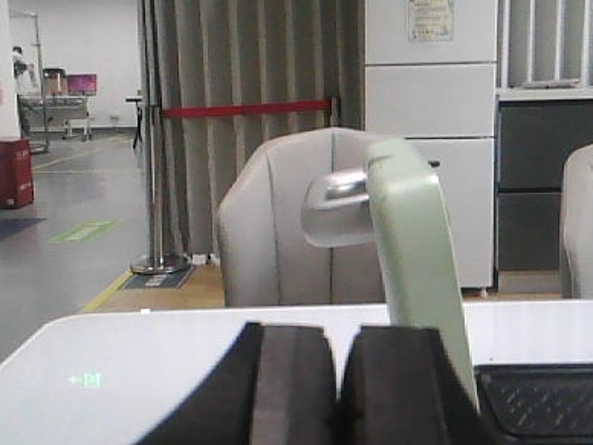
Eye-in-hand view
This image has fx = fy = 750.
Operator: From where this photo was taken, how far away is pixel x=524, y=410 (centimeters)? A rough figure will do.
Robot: 52cm
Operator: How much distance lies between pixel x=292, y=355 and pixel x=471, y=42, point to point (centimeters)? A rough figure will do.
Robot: 326cm
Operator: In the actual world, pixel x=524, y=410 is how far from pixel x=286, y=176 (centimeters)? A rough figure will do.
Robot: 114cm
